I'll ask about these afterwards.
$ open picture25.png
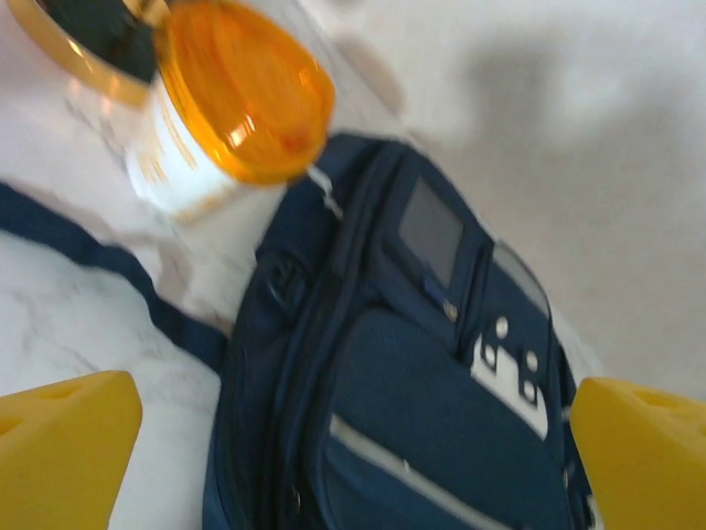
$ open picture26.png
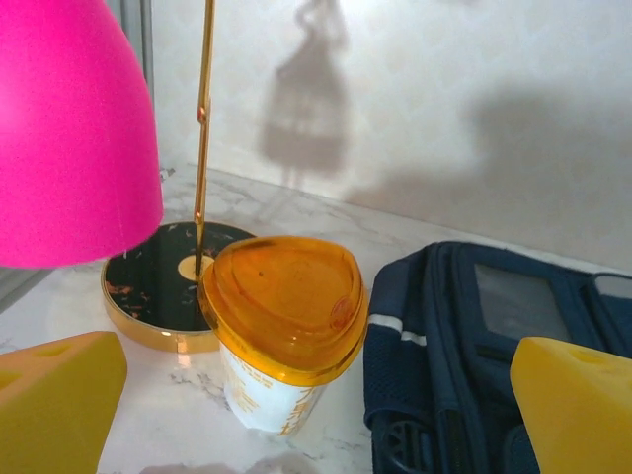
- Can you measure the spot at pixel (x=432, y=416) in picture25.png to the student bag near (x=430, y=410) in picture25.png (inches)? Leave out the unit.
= 0.2
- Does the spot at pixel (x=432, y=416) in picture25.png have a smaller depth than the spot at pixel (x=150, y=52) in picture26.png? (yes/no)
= Yes.
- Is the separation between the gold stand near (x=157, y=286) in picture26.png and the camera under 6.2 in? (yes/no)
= No.
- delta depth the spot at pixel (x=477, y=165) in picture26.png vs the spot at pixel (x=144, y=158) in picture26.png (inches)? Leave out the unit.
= 12.6
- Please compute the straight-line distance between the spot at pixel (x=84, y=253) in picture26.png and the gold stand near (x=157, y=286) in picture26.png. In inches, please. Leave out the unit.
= 6.8
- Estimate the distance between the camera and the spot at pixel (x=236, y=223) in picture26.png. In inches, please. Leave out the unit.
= 17.7
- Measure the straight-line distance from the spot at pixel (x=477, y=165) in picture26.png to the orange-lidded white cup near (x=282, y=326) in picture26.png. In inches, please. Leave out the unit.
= 15.3
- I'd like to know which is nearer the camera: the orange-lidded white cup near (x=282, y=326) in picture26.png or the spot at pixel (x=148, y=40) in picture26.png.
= orange-lidded white cup near (x=282, y=326) in picture26.png
